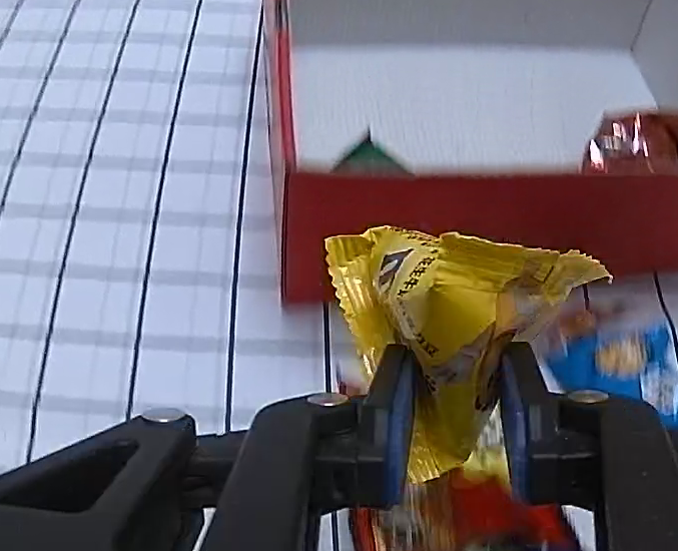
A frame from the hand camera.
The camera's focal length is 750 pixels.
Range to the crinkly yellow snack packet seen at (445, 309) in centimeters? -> 13.4 cm
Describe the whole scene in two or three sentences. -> A black gripper holds a crinkly yellow packet in front of an open box with a red outside and a white inside. The box contains a shiny red wrapped item and something with a dark green pointed top, while blue and red packets lie outside it. Everything rests on a white surface with dark lines and a grey checked pattern.
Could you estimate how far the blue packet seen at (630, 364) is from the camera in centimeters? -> 33.9 cm
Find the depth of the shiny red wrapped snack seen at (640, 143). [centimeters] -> 39.5 cm
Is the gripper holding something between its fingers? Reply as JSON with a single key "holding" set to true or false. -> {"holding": true}
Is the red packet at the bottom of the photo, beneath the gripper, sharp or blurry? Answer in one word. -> Blurry
